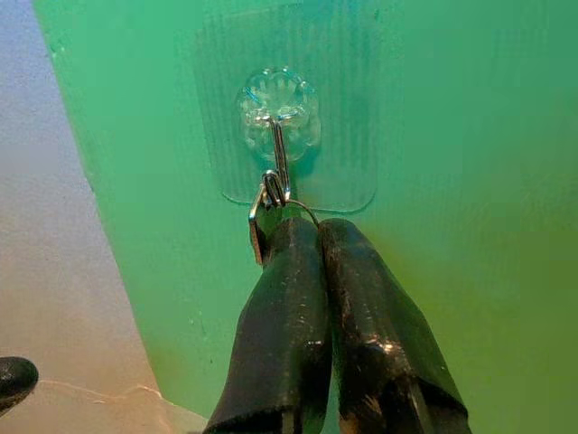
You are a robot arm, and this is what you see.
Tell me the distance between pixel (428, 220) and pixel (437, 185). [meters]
approximately 0.009 m
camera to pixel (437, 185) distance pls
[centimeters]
approximately 8.8 cm
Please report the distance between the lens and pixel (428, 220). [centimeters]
approximately 9.2 cm
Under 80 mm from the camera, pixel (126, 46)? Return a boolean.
false
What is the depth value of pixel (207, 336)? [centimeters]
approximately 16.0 cm
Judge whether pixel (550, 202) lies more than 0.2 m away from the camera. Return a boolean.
false
